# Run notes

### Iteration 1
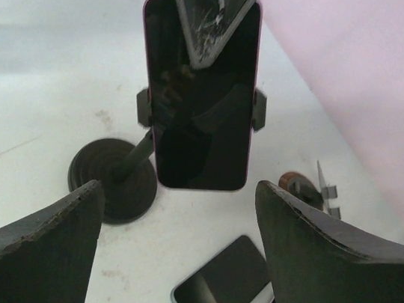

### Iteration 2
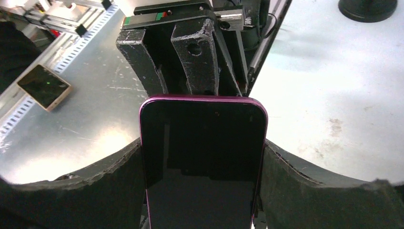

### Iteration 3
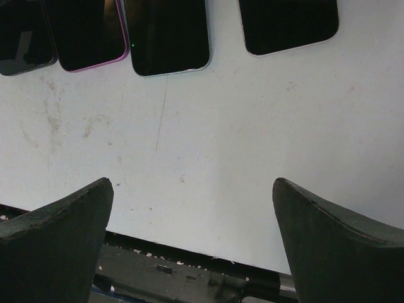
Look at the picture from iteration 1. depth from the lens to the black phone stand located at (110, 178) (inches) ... 15.6
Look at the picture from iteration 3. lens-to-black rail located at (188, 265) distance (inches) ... 10.6
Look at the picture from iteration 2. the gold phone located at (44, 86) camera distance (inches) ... 20.0
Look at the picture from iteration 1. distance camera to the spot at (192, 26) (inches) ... 7.1
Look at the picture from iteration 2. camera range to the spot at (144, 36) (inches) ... 4.5
